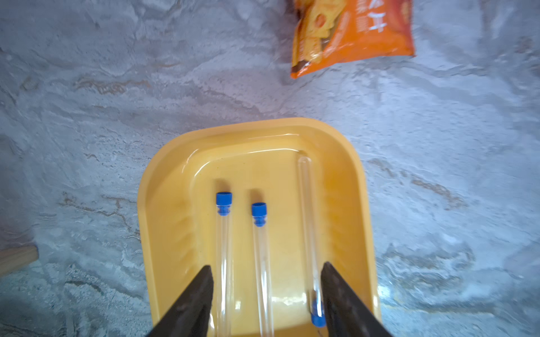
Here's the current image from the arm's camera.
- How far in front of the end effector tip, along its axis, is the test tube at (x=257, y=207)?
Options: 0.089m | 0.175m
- 0.089m
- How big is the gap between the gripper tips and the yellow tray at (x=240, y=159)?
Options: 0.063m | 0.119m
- 0.119m
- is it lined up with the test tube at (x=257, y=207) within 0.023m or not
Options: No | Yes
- No
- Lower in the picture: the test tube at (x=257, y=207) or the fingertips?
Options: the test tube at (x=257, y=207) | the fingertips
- the fingertips
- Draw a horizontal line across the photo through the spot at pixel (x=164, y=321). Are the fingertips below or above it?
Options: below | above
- above
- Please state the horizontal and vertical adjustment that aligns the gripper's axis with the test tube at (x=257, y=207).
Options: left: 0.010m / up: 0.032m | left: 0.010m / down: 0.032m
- left: 0.010m / down: 0.032m
